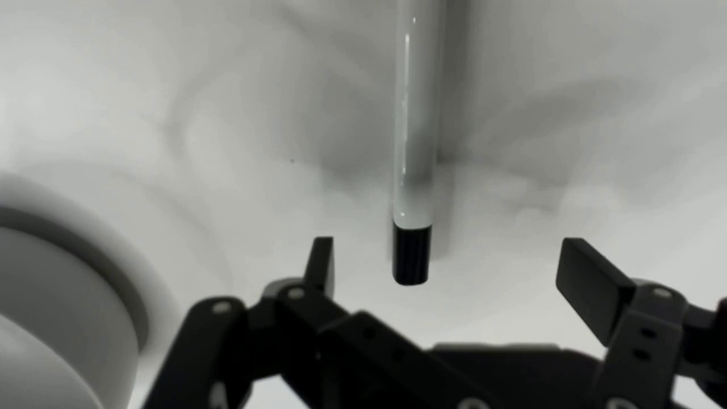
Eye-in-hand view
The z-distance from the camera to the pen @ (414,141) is 7.0 in.
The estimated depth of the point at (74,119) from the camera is 7.9 in.
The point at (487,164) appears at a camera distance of 7.4 in.
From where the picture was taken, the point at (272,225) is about 8.7 in away.
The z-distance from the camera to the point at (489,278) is 8.8 in.
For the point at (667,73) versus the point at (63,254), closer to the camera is the point at (667,73).
